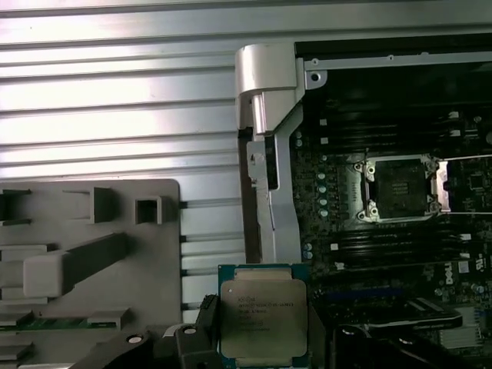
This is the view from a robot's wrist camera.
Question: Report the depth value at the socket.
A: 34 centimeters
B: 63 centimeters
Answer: A

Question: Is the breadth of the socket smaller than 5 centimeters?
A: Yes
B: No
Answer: B

